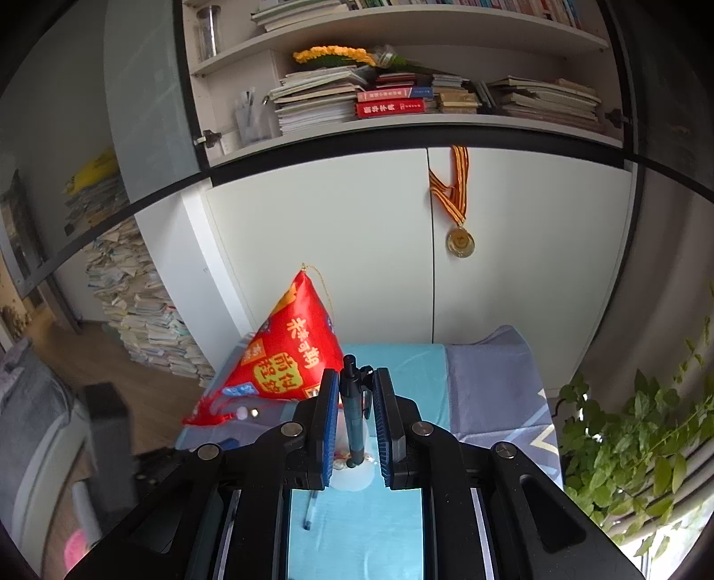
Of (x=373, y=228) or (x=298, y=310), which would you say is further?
(x=373, y=228)

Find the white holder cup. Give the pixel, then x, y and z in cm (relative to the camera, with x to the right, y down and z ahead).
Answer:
(355, 478), at (0.1, 18.7, 25.6)

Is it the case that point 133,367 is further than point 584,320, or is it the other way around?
point 133,367

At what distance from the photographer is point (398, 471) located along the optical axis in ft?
0.225

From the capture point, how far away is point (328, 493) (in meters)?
0.285

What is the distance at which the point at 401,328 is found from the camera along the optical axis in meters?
0.715

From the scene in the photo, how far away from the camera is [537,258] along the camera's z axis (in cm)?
52.2

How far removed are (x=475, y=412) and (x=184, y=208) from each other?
0.708 meters

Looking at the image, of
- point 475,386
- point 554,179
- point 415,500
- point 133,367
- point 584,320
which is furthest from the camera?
point 133,367

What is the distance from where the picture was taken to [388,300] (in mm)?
668

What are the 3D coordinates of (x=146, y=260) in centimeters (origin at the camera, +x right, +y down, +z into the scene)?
(-74.7, -15.8, 77.3)

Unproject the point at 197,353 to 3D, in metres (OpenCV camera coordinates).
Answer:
(-0.660, 0.204, 1.014)

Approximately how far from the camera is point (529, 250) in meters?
0.517

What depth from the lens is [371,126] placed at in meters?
0.447

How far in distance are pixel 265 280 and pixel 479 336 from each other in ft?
1.934

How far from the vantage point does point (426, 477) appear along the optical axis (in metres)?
0.064

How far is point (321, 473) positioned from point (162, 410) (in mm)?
1410

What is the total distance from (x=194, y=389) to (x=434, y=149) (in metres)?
1.342
